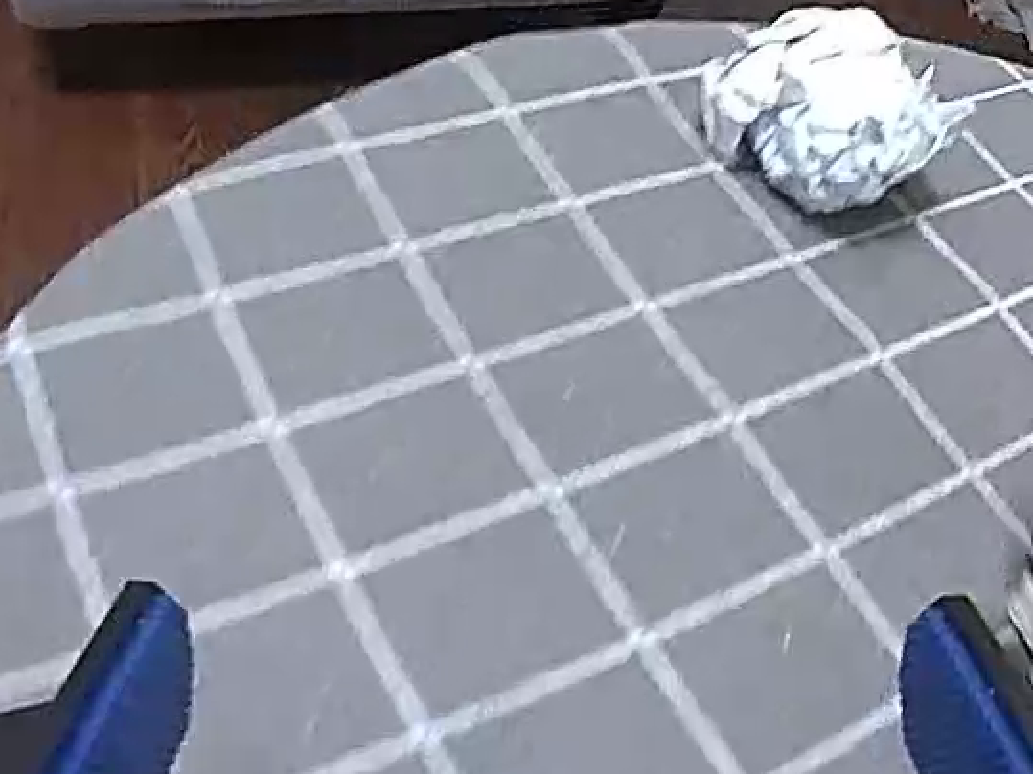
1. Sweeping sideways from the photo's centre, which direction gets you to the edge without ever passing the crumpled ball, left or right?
left
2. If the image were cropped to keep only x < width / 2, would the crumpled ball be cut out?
yes
